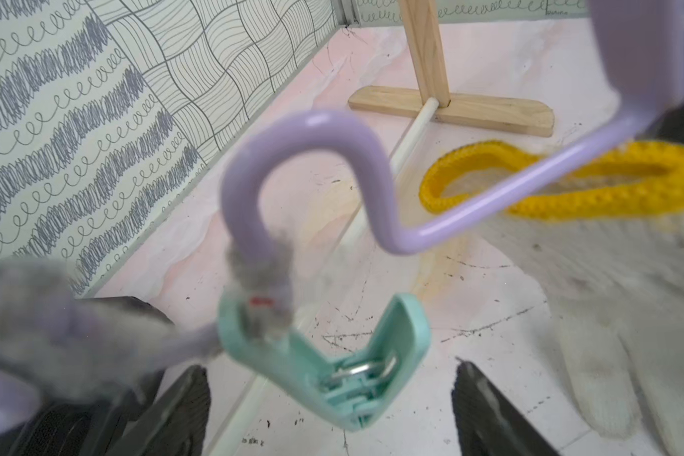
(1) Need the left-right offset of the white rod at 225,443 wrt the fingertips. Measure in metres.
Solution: Left 0.066 m.
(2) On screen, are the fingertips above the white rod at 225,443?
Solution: Yes.
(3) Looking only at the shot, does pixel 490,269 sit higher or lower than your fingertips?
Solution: Higher.
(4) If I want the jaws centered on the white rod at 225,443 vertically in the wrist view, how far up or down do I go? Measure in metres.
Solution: Down 0.138 m.
